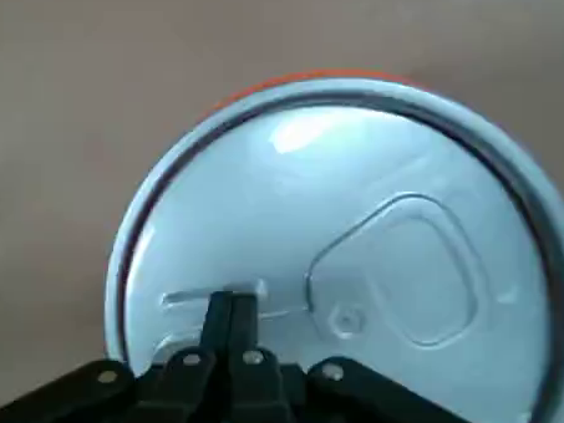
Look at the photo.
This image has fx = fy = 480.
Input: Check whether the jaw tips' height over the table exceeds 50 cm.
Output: no
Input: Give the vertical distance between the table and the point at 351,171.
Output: 20.6 cm
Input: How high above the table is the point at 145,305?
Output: 20.9 cm
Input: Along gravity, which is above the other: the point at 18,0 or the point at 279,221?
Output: the point at 279,221
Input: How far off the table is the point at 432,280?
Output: 20.7 cm
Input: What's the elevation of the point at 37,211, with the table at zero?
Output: 0.0 cm
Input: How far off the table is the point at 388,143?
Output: 20.6 cm
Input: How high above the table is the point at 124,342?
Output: 20.9 cm
